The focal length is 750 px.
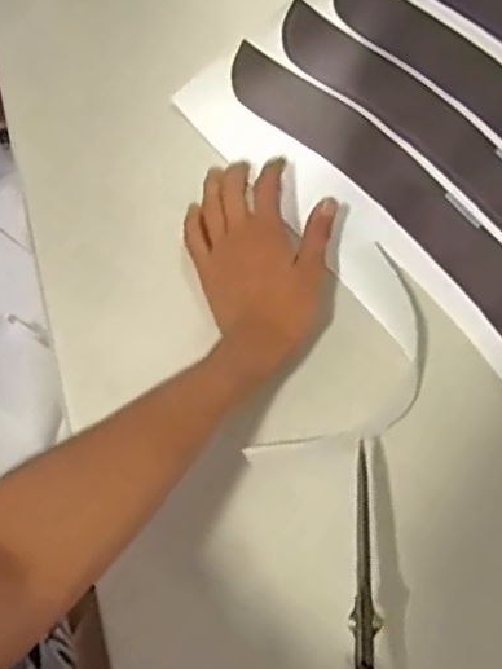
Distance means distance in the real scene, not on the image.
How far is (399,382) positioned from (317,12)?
1.029 ft

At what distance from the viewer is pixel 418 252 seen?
0.603 m

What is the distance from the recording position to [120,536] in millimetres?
394

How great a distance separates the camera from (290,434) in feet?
1.843

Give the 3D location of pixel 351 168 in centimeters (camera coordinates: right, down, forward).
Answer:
(8.4, -14.0, 62.5)

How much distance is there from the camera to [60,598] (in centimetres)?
35.4

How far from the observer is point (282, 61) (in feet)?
2.038

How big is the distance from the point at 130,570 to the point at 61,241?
17.44 inches

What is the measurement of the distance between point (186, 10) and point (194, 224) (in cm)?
28.5

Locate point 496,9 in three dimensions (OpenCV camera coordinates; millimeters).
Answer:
(202, -269, 609)

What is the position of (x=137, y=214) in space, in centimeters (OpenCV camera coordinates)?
(-13.4, -14.5, 89.2)

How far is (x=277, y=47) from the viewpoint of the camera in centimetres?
61.9

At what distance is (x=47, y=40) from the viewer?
70.2cm

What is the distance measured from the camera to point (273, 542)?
1.849 feet

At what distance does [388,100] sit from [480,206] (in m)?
0.118

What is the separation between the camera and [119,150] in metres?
0.837
